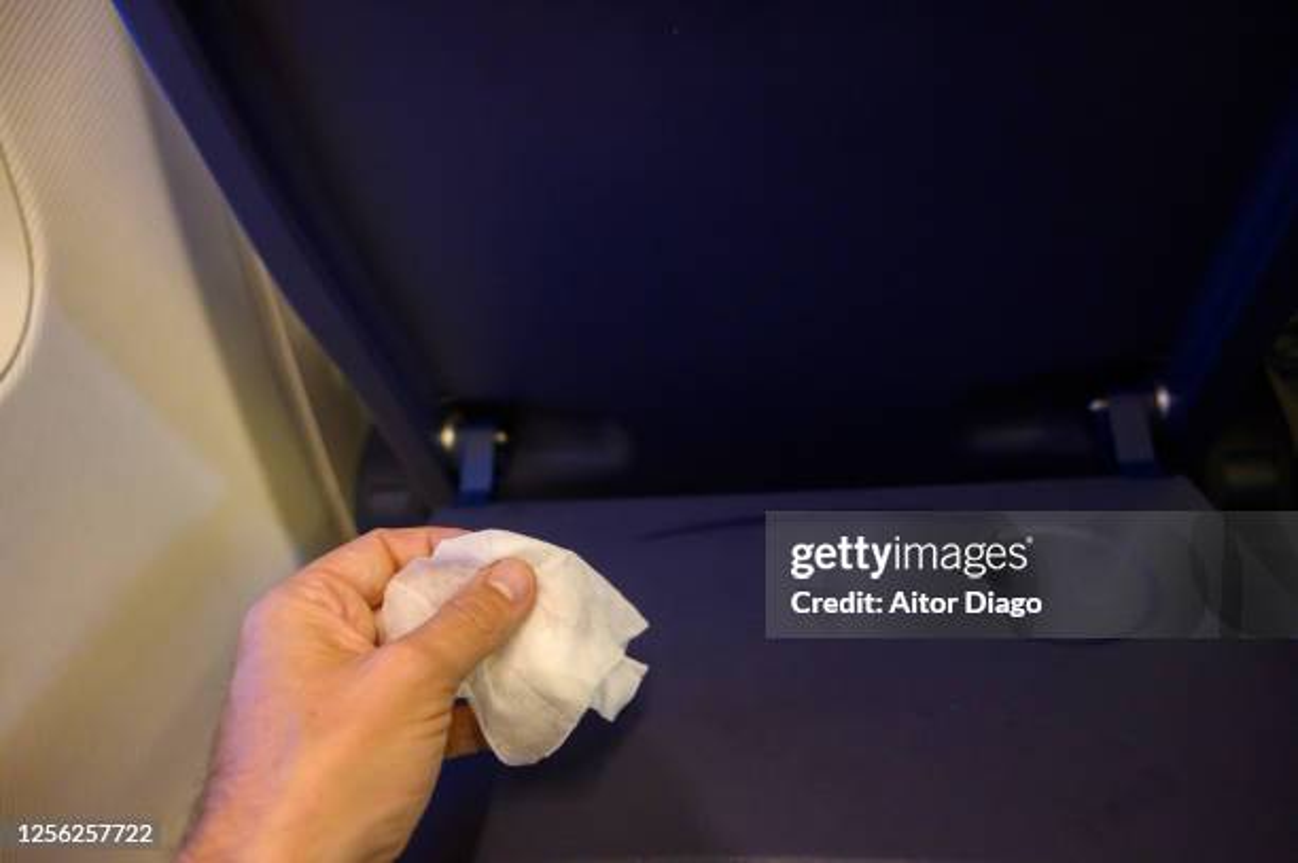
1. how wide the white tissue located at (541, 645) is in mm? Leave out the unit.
77
